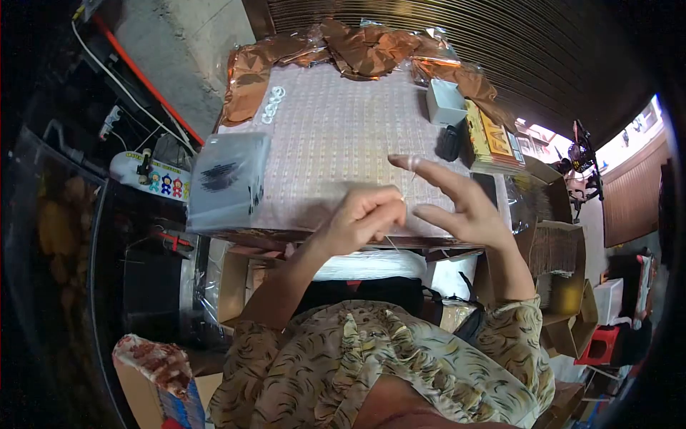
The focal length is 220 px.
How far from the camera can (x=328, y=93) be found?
600mm

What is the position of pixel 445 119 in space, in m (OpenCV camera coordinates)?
(0.295, -0.262, 0.519)

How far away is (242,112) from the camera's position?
2.003ft

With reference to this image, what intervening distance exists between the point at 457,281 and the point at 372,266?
2.050 ft

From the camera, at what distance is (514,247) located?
0.725 ft

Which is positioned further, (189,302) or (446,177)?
(189,302)

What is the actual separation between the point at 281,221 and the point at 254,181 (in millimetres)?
125

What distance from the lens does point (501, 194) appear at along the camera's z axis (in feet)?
1.525

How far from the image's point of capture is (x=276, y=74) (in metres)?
0.646

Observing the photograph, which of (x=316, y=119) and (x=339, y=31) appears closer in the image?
(x=316, y=119)

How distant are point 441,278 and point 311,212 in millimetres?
784

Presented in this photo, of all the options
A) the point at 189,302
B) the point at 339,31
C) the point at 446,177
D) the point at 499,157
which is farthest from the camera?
the point at 189,302

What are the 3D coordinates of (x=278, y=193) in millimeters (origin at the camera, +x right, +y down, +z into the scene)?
(-145, -50, 517)

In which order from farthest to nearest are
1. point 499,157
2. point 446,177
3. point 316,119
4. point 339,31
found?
1. point 339,31
2. point 316,119
3. point 499,157
4. point 446,177

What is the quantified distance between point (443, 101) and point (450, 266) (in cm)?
77.1

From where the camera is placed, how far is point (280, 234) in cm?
48.4

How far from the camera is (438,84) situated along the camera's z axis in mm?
497

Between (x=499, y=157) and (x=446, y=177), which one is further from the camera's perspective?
(x=499, y=157)

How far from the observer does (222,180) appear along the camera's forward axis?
51.3 centimetres

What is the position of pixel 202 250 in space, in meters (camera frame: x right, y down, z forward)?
(-0.802, 0.214, 1.114)

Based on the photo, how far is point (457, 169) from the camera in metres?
0.499

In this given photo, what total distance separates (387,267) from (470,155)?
1.275 ft

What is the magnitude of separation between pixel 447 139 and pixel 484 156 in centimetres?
11.5
